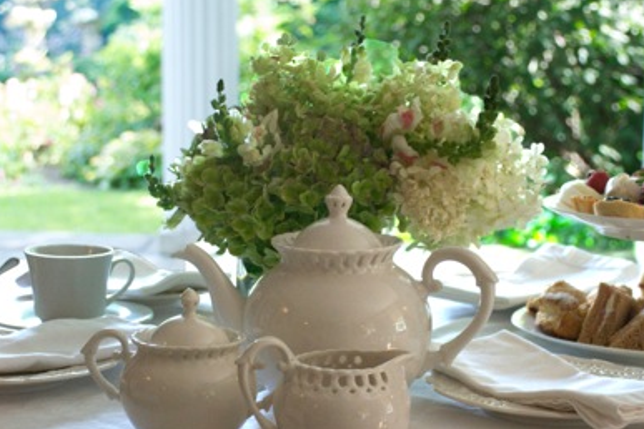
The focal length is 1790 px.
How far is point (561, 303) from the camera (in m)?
1.588
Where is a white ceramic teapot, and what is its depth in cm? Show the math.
Location: (346, 291)
Edges: (177, 255), (493, 305)
Apparent span = √((493 − 177)² + (305 − 255)²) = 320 px
True span ≈ 24.4 cm
Distance from the camera = focal length × true span ÷ apparent span = 1790 × 24.4 ÷ 320 = 136.5 cm
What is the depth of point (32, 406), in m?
1.403
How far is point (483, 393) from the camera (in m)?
1.395
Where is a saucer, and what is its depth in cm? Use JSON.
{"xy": [29, 316], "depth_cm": 168.2}
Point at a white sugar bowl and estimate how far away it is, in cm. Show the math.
Location: (177, 379)
Edges: (105, 330), (240, 424)
Apparent span = √((240 − 105)² + (424 − 330)²) = 165 px
True span ≈ 12.0 cm
Distance from the camera = focal length × true span ÷ apparent span = 1790 × 12.0 ÷ 165 = 130.2 cm
